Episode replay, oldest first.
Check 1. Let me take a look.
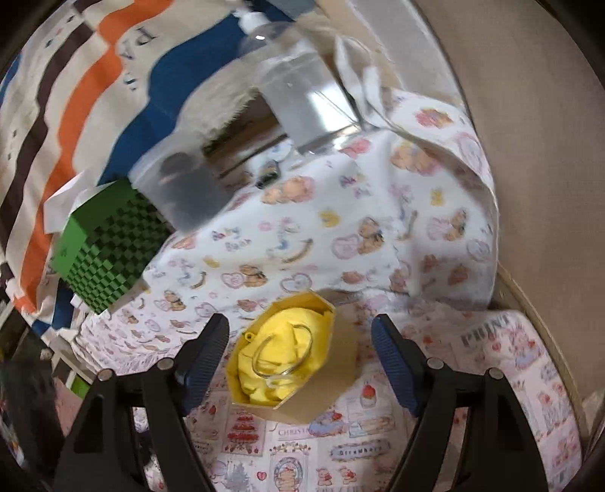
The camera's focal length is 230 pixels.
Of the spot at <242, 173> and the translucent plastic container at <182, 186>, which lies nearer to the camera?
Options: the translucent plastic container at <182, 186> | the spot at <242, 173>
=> the translucent plastic container at <182, 186>
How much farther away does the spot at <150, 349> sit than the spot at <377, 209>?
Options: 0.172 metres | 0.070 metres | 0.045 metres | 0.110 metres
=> 0.172 metres
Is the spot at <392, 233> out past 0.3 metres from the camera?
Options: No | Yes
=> No
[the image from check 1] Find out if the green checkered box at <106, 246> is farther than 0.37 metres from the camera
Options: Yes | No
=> No
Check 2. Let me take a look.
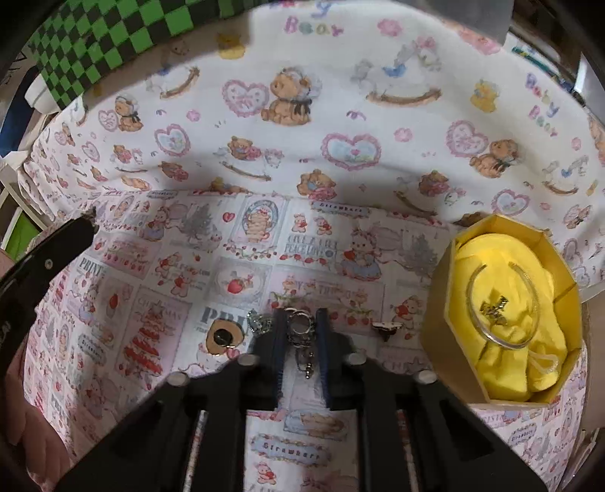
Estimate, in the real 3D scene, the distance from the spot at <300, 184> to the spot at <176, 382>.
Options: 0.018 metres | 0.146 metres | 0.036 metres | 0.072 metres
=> 0.146 metres
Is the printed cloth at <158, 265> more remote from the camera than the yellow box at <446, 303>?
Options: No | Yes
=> Yes
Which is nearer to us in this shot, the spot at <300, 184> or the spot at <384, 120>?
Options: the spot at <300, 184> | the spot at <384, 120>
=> the spot at <384, 120>
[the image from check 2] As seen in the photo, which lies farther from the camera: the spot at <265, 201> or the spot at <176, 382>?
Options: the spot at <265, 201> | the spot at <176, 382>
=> the spot at <265, 201>
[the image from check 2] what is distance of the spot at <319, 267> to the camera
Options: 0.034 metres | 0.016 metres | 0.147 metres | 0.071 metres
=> 0.147 metres
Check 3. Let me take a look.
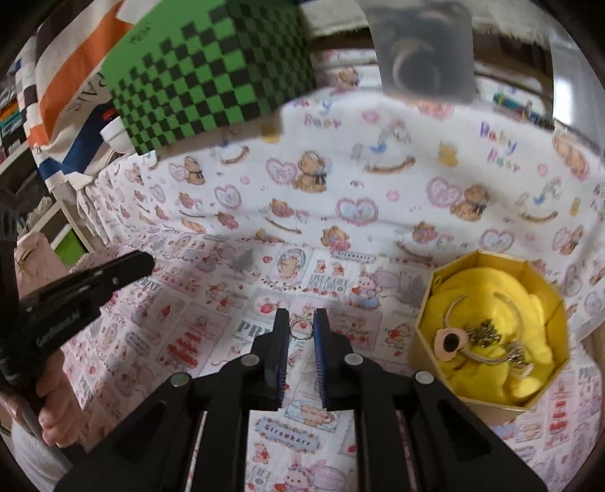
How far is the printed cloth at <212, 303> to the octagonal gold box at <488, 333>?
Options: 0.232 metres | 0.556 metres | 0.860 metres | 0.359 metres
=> 0.232 metres
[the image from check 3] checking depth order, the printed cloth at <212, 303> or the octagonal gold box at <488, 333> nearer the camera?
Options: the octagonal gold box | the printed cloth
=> the octagonal gold box
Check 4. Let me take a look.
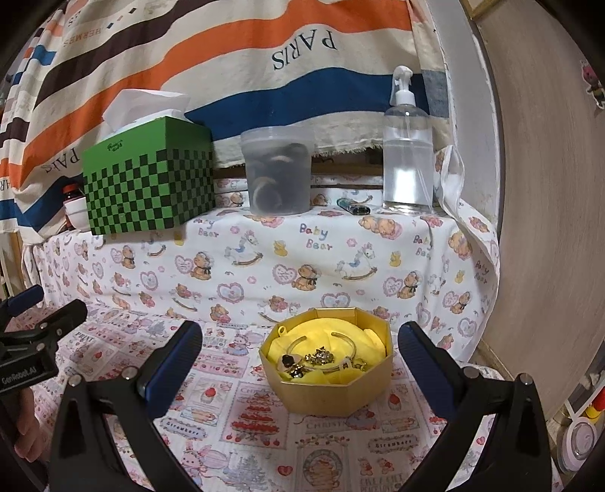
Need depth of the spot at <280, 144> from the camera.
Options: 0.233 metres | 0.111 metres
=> 0.233 metres
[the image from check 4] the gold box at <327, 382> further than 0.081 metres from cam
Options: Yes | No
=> Yes
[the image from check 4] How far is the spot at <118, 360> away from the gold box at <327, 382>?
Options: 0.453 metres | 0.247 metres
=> 0.247 metres
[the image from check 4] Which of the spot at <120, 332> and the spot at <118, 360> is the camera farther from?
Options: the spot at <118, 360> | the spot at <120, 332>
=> the spot at <120, 332>
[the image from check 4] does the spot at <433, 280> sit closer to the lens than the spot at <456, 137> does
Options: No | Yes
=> Yes
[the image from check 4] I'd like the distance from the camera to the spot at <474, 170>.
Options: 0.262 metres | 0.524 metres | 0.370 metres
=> 0.262 metres
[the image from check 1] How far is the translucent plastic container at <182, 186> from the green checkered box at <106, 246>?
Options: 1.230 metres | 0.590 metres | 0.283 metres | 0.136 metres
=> 0.136 metres
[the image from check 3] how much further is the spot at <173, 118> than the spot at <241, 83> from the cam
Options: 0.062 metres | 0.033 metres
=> 0.033 metres
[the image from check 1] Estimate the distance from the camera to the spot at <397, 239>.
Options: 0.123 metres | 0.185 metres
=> 0.185 metres
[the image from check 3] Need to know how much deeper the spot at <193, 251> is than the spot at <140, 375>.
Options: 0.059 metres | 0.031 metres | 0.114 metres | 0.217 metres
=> 0.114 metres
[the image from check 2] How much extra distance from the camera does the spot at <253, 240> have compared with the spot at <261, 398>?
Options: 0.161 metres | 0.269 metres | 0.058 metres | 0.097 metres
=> 0.097 metres
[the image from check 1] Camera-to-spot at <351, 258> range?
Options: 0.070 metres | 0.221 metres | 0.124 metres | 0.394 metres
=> 0.221 metres
